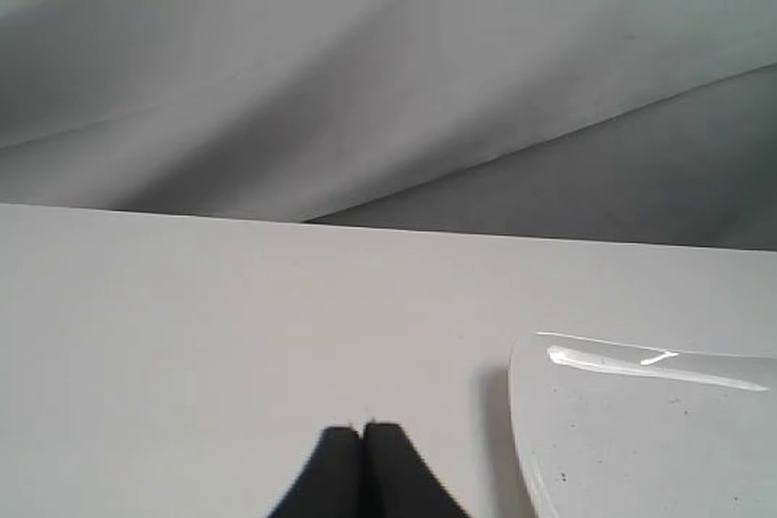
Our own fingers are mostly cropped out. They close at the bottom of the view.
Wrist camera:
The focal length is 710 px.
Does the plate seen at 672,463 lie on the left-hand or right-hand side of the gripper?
right

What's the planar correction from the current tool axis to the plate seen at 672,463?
Right by 0.180 m; down by 0.153 m.

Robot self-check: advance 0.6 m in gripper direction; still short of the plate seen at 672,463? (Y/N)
N.

